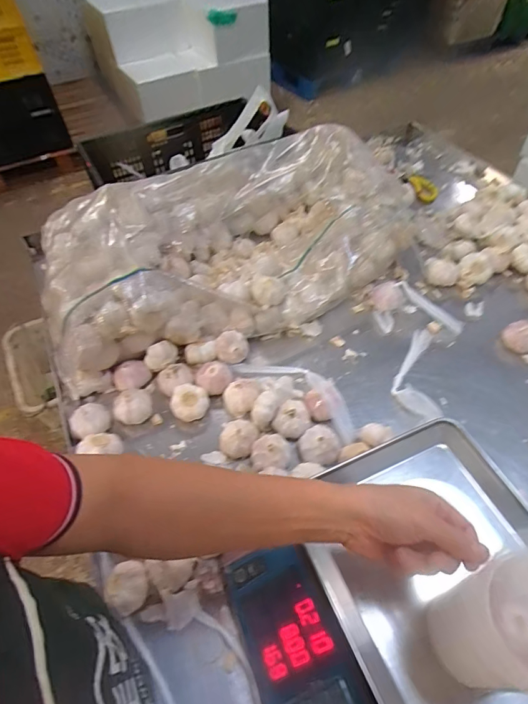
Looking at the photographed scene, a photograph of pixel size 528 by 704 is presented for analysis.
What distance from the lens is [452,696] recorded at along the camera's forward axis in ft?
1.205

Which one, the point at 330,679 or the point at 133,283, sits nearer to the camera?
the point at 330,679

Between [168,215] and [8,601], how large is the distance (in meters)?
0.705

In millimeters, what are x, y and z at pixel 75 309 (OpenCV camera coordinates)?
(-292, -66, 640)

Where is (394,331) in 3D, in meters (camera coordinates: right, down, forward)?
(0.237, -0.038, 0.752)

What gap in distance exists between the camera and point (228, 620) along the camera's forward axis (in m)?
0.485

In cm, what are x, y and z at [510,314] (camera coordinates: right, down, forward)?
(45.8, -6.9, 76.8)

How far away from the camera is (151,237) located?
0.763 meters

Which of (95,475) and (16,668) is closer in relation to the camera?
(16,668)

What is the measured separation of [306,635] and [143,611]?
0.198 meters

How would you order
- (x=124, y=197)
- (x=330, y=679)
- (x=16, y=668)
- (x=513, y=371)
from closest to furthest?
(x=16, y=668) < (x=330, y=679) < (x=513, y=371) < (x=124, y=197)

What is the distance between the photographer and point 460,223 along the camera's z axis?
88.9cm

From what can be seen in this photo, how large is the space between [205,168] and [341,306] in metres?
0.391

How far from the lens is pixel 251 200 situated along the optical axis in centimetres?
88.6

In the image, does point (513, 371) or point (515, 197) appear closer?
point (513, 371)

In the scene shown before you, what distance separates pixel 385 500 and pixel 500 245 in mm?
693

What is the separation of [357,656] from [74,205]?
82.9cm

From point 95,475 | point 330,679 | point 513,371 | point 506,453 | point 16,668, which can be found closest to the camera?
point 16,668

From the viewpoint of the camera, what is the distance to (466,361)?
2.320ft

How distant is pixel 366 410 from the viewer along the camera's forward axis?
66.9 cm

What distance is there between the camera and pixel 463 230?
0.887 meters

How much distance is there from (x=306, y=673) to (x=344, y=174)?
0.793 meters

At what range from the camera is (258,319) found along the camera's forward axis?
73.2cm
